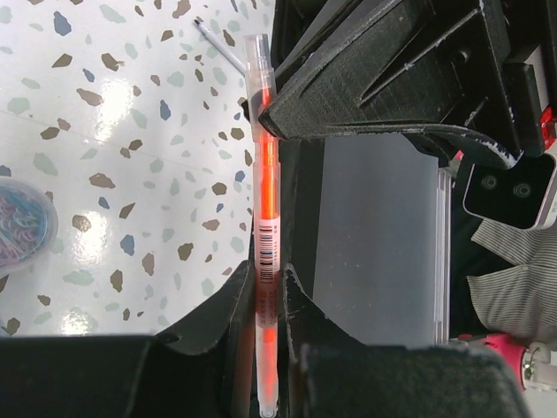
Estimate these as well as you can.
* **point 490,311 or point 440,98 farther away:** Point 490,311.
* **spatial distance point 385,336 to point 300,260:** 25 centimetres.
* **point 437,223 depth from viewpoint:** 75 centimetres.
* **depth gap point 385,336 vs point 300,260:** 13 centimetres.
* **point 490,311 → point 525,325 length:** 9 centimetres.
